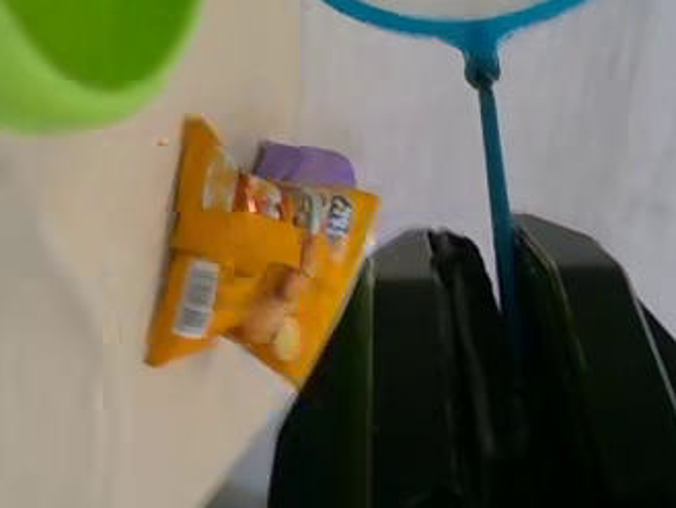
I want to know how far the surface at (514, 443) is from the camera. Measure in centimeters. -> 6.8 cm
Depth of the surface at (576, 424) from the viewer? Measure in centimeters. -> 6.1 cm
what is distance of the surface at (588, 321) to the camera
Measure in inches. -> 2.7 in
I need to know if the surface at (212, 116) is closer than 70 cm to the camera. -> yes
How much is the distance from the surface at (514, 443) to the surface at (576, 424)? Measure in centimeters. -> 0.8 cm
